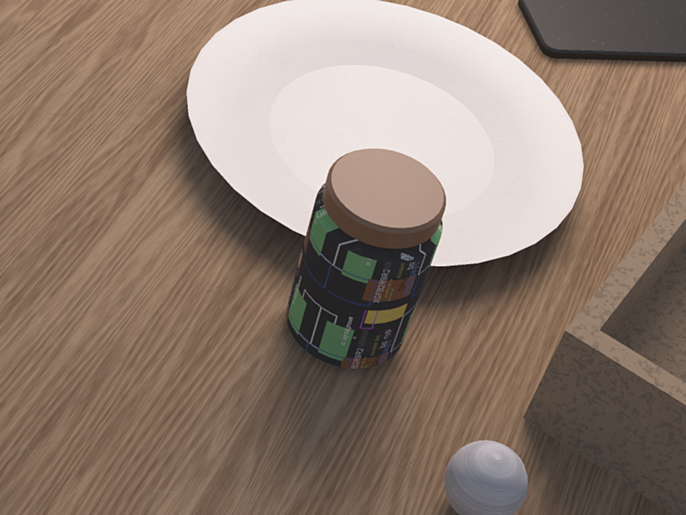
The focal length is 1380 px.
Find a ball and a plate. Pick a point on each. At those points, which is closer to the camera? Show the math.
Ball: pixel (486, 480), depth ≈ 68.9 cm
Plate: pixel (390, 96), depth ≈ 94.8 cm
Depths: 68.9 < 94.8
Closer: ball
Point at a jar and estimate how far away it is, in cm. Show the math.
Position in the image: (365, 257)
Opposite edges: (329, 363), (399, 152)
Apparent span = √((399 − 329)² + (363 − 152)²) = 222 px
Real span ≈ 12.4 cm
Distance from the camera = focal length × real span / apparent span = 1380 × 12.4 / 222 = 77.1 cm
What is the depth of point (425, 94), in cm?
95.7
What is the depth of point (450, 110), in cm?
95.1
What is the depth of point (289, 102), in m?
0.920
